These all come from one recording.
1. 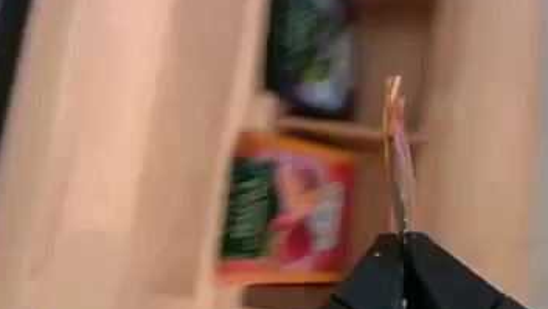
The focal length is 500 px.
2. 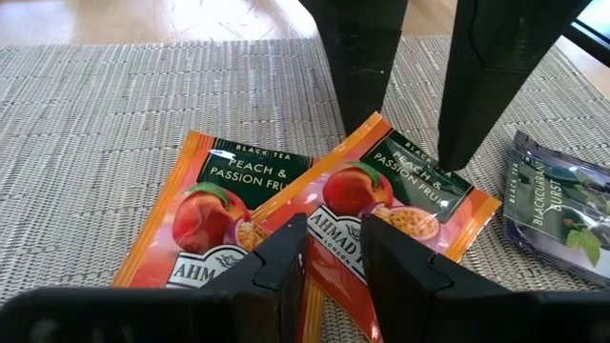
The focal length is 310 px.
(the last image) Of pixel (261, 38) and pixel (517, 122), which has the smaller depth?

Pixel (517, 122).

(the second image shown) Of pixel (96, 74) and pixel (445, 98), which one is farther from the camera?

Pixel (96, 74).

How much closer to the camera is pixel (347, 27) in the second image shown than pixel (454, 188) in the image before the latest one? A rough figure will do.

109mm.

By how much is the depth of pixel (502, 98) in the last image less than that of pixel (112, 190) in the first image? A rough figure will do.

205mm.

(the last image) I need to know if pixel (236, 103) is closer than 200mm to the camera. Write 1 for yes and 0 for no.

1

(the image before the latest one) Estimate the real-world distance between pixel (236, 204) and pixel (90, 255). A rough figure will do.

126mm.

